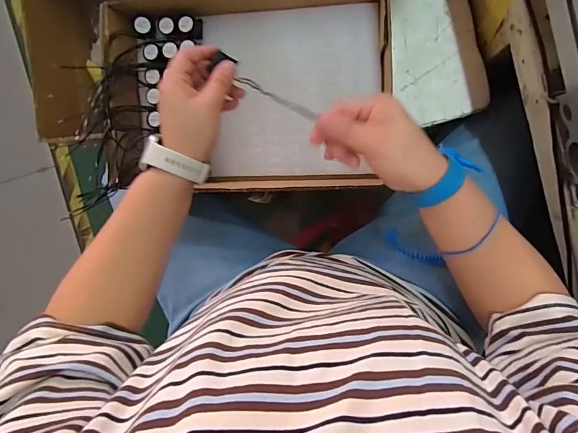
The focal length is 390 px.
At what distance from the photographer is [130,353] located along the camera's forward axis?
0.344m

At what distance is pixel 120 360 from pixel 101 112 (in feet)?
1.075

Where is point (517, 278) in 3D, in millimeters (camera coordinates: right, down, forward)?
(204, 55, 339)

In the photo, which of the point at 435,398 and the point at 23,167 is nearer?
the point at 435,398

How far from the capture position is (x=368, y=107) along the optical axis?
12.12 inches

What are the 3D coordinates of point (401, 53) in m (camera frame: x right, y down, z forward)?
(0.149, -0.215, 0.494)

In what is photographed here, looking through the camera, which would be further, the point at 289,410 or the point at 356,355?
the point at 356,355

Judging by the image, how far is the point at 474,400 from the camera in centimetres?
23.0

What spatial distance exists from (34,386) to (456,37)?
1.821ft

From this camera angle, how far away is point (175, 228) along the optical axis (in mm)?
414

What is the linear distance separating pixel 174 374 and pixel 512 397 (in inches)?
8.43

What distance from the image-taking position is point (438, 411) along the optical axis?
0.224 metres

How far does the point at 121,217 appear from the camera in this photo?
378 millimetres

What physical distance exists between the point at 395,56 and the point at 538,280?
32.3 cm

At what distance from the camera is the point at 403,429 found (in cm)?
21.9

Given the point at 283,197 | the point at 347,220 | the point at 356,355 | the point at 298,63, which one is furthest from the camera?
the point at 283,197

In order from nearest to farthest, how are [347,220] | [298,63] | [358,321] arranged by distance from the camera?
[358,321], [298,63], [347,220]

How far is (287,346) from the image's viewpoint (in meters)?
0.269

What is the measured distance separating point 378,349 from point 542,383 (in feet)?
0.396

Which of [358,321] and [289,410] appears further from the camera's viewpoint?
[358,321]

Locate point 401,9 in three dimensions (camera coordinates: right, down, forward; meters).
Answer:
(0.148, -0.272, 0.488)

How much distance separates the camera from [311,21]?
488 millimetres

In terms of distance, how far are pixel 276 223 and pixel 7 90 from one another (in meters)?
1.037
